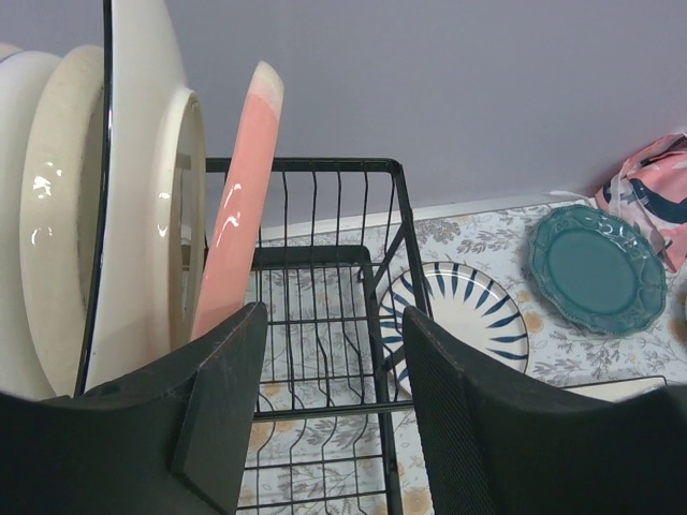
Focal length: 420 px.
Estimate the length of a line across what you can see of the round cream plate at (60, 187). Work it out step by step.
Actual span ~ 13.5 cm
Opposite edges: (46, 375), (71, 52)
Span in pixels = sqrt((71 - 46)**2 + (375 - 52)**2) = 324 px
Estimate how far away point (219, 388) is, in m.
0.094
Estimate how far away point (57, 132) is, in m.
0.161
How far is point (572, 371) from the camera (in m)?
0.551
